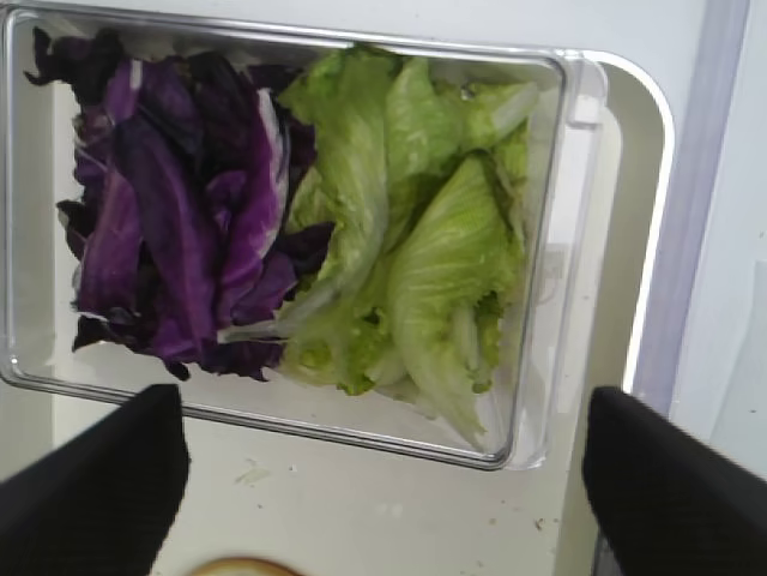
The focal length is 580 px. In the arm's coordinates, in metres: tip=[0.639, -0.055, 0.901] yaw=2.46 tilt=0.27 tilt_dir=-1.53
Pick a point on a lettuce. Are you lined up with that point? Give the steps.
Lettuce: pixel (418, 239)
Spot straight below the gripper: (427, 325)
Error right in the picture ≈ -0.003 m
Error up in the picture ≈ 0.029 m
Picture right, in the arm's axes = (cos(yaw), sin(yaw)) = (cos(2.46), sin(2.46)) = (-0.777, 0.630)
Picture up, in the arm's axes = (-sin(yaw), cos(yaw)) = (-0.630, -0.777)
Move = error right × picture right + error up × picture up = -0.003 × (-0.777, 0.630) + 0.029 × (-0.630, -0.777) = (-0.016, -0.024) m
Goal = tip + move = (0.639, -0.055) + (-0.016, -0.024) = (0.623, -0.079) m
Length of the move = √((-0.016)² + (-0.024)²) = 0.029 m
Lined up (within 0.02 m)? 0.029 ≥ 0.02, so no
